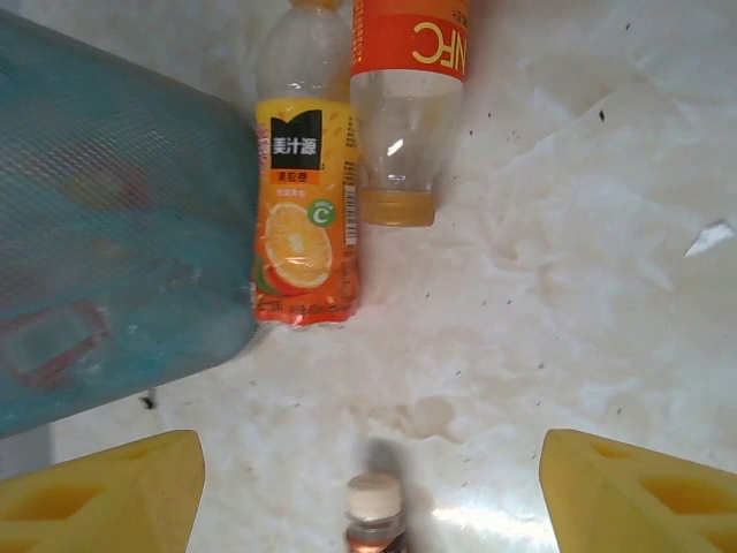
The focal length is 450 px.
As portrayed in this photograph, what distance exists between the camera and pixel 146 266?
0.777 ft

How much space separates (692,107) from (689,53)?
2.3 centimetres

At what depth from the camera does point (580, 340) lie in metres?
0.222

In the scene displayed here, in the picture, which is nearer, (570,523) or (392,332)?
(570,523)

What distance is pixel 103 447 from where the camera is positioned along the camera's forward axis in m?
0.485

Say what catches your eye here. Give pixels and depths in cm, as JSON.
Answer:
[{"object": "orange juice bottle", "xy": [302, 236], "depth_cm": 24.6}, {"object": "bin", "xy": [105, 230], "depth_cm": 21.6}]

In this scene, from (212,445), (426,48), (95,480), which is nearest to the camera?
(95,480)

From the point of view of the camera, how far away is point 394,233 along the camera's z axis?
0.905 ft

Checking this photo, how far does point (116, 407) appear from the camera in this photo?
1.526ft

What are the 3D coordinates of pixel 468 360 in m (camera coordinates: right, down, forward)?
(0.056, 0.044, 0.255)

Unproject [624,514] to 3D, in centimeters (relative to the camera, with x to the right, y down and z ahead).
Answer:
(3.7, 3.4, 6.5)

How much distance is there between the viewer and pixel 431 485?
27.2 cm

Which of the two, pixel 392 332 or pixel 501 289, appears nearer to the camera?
pixel 501 289

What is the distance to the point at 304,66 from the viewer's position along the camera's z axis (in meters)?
0.237

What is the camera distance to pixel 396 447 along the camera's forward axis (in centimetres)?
28.4

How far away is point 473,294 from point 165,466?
7.82 inches

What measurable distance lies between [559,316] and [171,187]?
0.711ft

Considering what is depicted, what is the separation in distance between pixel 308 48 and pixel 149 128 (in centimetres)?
9.5
